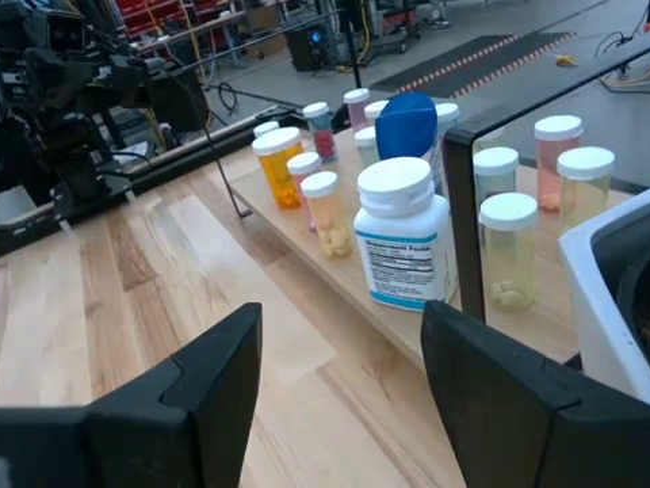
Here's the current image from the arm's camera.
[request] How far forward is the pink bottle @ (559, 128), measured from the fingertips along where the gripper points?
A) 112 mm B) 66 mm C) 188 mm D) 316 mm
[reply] C
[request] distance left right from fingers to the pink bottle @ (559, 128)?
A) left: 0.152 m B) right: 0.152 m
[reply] B
